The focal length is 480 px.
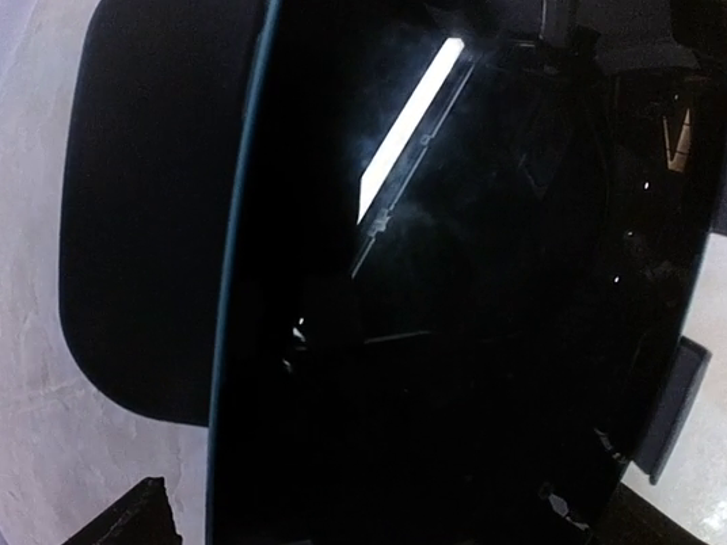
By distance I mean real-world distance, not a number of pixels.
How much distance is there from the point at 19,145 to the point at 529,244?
0.23m

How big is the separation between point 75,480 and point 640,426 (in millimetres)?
233

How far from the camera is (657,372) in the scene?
0.223 feet

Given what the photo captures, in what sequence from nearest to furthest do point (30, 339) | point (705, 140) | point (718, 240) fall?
point (705, 140) < point (718, 240) < point (30, 339)

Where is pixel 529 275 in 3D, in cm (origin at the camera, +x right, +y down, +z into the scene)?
(2.4, 0.1, 6.8)

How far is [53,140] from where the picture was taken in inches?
6.60

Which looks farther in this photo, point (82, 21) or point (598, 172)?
point (82, 21)

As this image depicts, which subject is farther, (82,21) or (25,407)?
(25,407)

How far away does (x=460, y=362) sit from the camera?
0.07 metres

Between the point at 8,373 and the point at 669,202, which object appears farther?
the point at 8,373

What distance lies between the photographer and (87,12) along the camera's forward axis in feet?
0.51

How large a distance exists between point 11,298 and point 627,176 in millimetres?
255

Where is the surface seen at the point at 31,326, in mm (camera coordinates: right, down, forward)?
(-156, 25, 187)

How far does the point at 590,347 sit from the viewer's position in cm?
6.9

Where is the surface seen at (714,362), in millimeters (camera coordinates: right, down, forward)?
(75, 19, 82)

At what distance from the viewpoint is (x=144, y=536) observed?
0.08 meters

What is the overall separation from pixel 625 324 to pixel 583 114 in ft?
0.11

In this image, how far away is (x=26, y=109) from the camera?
0.585 feet

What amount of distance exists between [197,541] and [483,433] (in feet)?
0.45

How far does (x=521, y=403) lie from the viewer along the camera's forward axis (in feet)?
0.23

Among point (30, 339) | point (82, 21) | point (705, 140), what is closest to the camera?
point (705, 140)

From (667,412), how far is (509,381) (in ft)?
0.10

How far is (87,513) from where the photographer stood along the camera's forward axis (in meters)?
0.19
